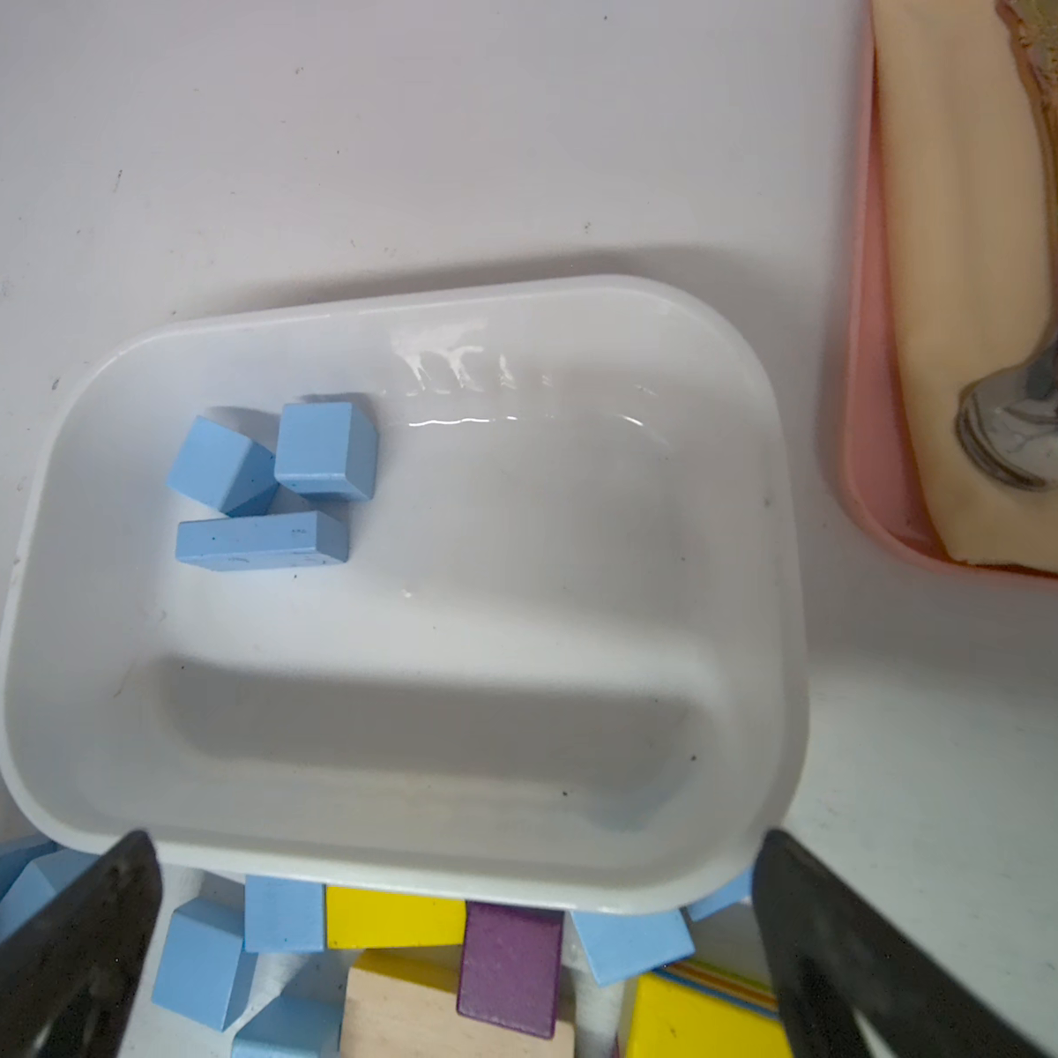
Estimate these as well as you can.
Pushing it away from the image centre, which direction does the long blue building block near (276, 541) go: left or right? left
Trimming the picture from its right side, which would disappear sooner: the purple block near (510, 949) or the blue cube near (205, 972)? the purple block
Packing a shelf left to right in the order shown in the photo, does the blue cube near (205, 972) go in after or before the purple block near (510, 949)? before
Which side of the image, left or right, is farther from the long blue building block near (276, 541)? right
Suppose the image is rotated 180 degrees. Which of the long blue building block near (276, 541) or the purple block near (510, 949) would end up nearer the bottom edge? the long blue building block
